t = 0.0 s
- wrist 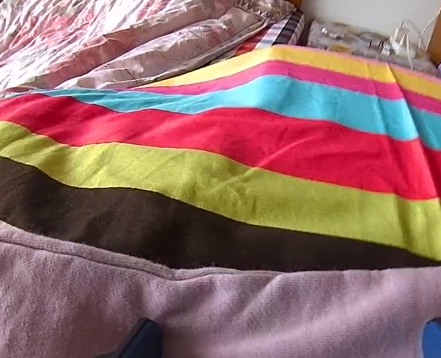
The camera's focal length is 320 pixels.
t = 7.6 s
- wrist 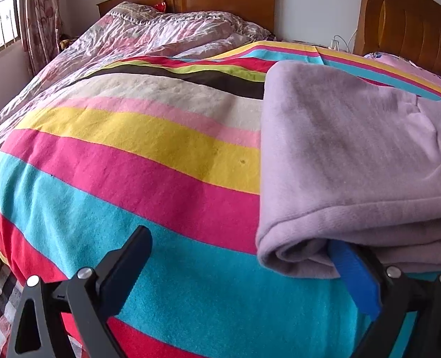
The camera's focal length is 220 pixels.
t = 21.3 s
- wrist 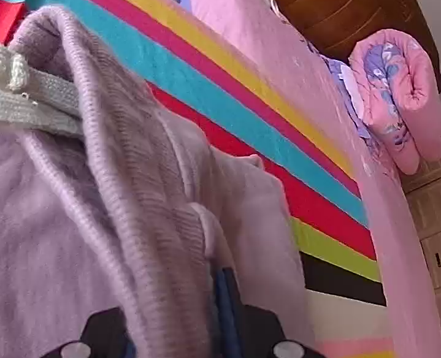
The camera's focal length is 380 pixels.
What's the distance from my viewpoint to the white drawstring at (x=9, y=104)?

Roughly 9.4 cm

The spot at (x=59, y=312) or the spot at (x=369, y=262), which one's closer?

The spot at (x=59, y=312)

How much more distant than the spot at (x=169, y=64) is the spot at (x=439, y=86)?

Roughly 170.7 cm

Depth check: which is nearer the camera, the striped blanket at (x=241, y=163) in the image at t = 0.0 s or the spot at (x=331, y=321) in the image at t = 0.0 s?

The spot at (x=331, y=321) in the image at t = 0.0 s

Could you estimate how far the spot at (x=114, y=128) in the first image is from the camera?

Roughly 23.0 cm

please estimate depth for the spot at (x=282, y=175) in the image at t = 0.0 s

Roughly 18.3 cm

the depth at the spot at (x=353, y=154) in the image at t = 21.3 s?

Roughly 129.5 cm

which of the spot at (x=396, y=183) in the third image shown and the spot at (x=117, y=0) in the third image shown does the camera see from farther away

The spot at (x=396, y=183) in the third image shown

